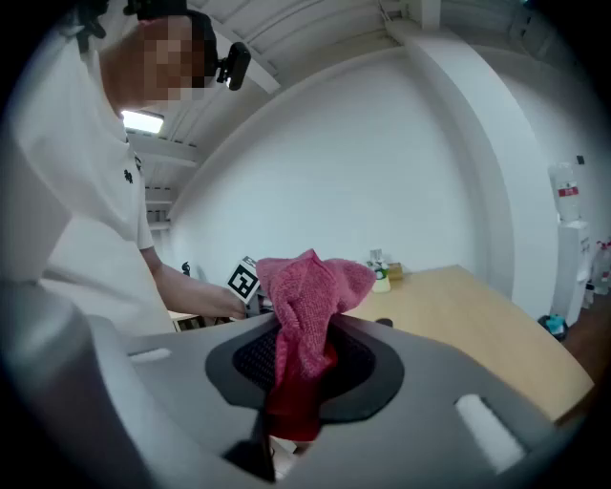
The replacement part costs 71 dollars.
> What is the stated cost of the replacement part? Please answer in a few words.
71 dollars
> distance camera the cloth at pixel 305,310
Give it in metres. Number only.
0.08
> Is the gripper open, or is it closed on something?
Closed on a cloth
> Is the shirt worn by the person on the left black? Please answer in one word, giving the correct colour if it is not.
White
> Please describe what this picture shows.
A gripper holds a pinkish-red cloth near a light wooden table in a white-walled room, while a person in a white shirt stands on the left.
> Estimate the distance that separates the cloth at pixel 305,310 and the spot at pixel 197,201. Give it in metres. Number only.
2.95
